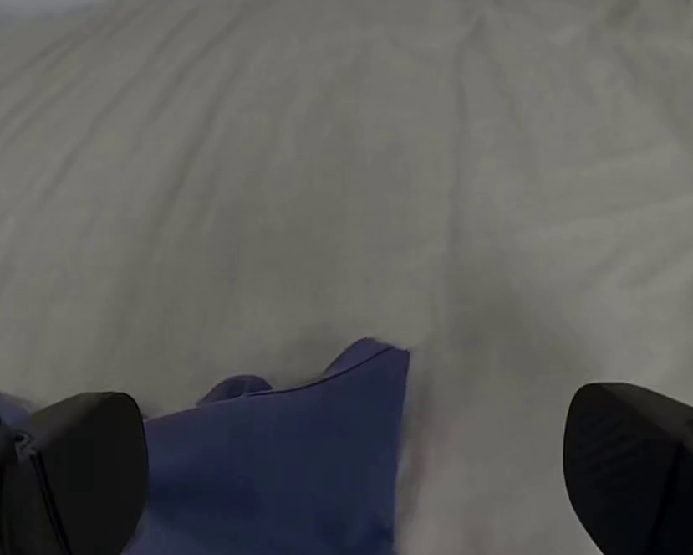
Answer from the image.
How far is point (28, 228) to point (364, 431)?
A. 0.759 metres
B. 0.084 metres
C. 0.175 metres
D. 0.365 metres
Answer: D.
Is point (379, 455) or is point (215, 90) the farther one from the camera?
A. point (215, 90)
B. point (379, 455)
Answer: A.
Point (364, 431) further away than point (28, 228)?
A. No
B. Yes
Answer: A.
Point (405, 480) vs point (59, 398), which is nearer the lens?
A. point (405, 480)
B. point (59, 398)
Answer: A.
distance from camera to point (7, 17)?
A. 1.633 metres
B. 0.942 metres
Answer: B.
